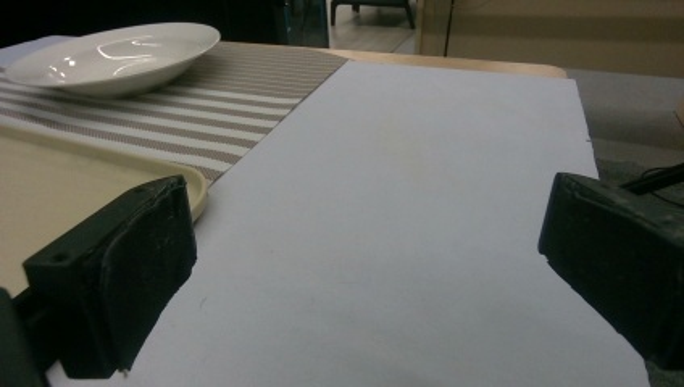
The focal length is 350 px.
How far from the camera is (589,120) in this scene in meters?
1.64

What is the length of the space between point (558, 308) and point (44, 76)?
0.49 m

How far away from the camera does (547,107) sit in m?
0.30

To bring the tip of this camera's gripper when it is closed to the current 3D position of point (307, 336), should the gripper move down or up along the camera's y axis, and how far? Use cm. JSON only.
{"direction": "down", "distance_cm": 5.2}

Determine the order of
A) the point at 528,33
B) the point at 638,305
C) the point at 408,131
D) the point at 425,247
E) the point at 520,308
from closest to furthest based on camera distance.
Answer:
the point at 638,305
the point at 520,308
the point at 425,247
the point at 408,131
the point at 528,33

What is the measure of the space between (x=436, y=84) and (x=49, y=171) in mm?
338

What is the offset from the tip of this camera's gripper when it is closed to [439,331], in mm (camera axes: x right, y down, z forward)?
(33, 49, 35)

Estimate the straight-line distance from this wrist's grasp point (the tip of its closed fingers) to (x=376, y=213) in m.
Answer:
0.10

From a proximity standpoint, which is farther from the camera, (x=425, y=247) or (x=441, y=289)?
(x=425, y=247)

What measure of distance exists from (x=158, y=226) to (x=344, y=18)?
3.74 meters

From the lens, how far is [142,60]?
17.45 inches

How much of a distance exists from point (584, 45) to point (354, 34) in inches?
80.76

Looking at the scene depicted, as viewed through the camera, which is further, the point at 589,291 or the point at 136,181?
the point at 136,181

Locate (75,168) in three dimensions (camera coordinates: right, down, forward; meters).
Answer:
(-0.198, -0.020, 0.259)

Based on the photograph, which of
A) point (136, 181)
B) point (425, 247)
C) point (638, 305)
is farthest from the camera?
point (136, 181)

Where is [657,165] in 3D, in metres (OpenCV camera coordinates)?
(1.219, -0.114, 1.337)

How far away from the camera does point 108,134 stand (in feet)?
1.00

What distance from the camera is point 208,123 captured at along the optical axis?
1.020ft

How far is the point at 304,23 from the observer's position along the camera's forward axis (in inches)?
70.90

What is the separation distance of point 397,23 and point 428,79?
3.17m

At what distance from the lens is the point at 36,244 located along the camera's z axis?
0.20m

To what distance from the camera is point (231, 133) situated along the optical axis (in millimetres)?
294

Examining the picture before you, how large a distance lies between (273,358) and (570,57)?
59.66 inches

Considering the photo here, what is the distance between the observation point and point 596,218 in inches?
2.64

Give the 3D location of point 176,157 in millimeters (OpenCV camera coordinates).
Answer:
(-126, -29, 268)

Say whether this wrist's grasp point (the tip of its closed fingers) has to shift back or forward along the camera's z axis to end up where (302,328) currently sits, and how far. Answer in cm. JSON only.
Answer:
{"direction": "forward", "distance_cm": 4.0}

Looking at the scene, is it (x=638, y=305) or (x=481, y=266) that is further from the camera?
(x=481, y=266)
